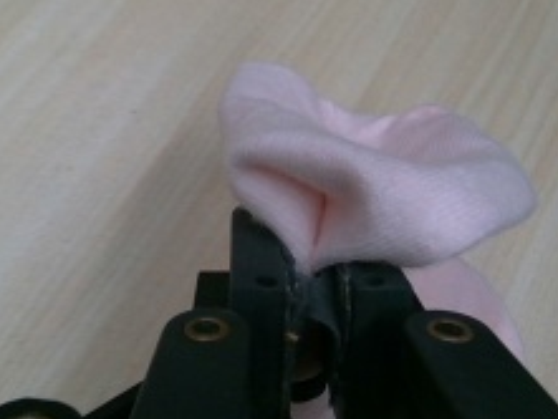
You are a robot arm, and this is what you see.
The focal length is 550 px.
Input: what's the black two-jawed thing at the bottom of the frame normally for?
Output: gripping and holding objects
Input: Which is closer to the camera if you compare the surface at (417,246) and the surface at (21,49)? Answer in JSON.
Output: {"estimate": "surface at (417,246)"}
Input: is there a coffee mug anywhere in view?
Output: no, no mug
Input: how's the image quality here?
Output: It's a bit soft and grainy, with dull lighting.
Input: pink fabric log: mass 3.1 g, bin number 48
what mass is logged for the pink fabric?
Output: 3.1 g
